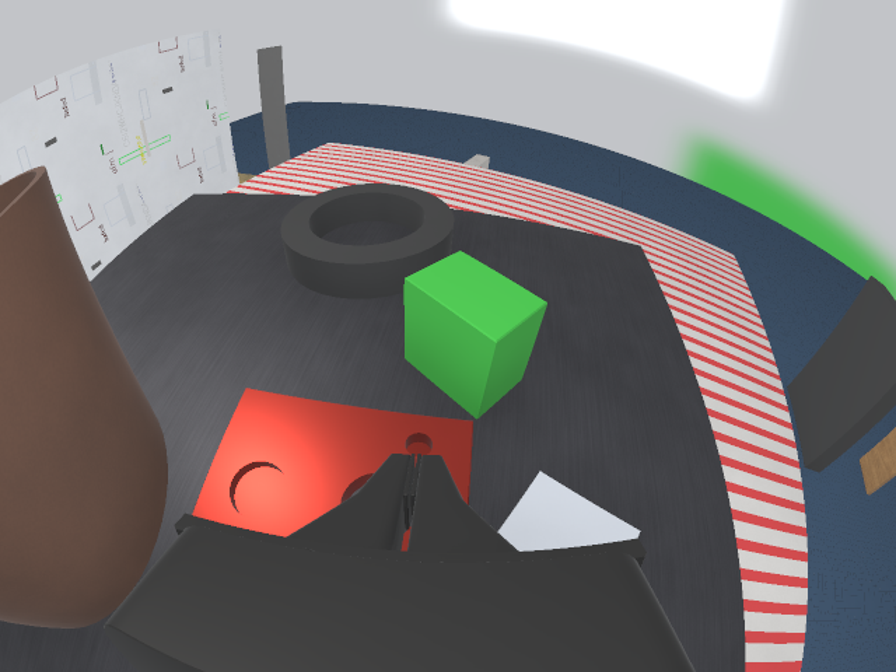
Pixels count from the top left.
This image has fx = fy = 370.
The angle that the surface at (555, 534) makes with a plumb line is 90°.
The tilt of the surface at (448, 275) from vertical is 90°.
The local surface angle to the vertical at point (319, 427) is 90°.
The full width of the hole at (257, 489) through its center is 2 cm.
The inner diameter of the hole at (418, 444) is 1 cm.
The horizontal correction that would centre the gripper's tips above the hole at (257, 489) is 6 cm.
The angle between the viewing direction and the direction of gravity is 45°.
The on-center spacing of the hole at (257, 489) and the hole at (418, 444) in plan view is 6 cm.
